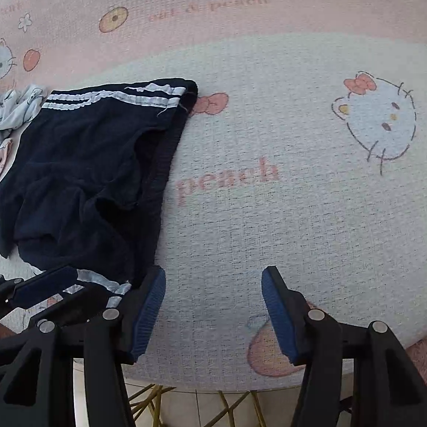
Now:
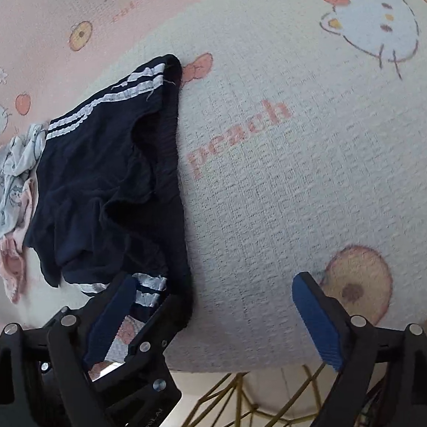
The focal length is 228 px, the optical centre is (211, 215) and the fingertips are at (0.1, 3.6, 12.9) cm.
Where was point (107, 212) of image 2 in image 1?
[97, 206]
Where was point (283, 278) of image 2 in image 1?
[234, 312]
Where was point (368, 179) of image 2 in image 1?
[326, 249]
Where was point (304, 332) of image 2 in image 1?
[241, 361]
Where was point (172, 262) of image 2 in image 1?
[140, 272]
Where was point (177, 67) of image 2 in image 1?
[194, 96]
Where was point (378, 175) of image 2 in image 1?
[336, 248]
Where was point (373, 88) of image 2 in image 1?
[355, 176]
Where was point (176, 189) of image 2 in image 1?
[159, 209]
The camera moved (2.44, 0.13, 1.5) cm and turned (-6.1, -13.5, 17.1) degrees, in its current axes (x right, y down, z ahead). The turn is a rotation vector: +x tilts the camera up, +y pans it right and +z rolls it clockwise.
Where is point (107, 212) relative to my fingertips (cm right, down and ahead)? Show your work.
In image 1: (97, 206)
Lens distortion: too large to triangulate
Estimated depth ~ 17.5 cm
Right of the camera ~ -8.6 cm
Down from the camera ~ -0.3 cm
From the fingertips = (right, down, depth) - fingertips = (-8.6, -0.3, 17.5) - (0.1, 3.6, 12.9) = (-8.7, -3.9, 4.6) cm
Between the fingers? no
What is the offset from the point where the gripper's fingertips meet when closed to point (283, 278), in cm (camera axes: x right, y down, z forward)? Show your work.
In image 1: (234, 312)
Lens distortion: small
With the camera's turn undone = (234, 312) rotated by (6.1, 13.5, -17.1) degrees = (313, 271)
Shift in x = 313 - 283 = 30 px
Pixels from centre = 313 - 211 = 102 px
Depth = (focal length * move right - pixels from centre * move ahead) / shift = (228 * 2.44 - 102 * 1.5) / 30 = (556.32 - 153) / 30 = 403.32 / 30 = 13.4 cm
Right of the camera ~ 4.5 cm
Down from the camera ~ 3.9 cm
From the fingertips = (right, down, depth) - fingertips = (4.5, 3.9, 13.4) - (0.1, 3.6, 12.9) = (4.4, 0.3, 0.5) cm
Between the fingers? maybe
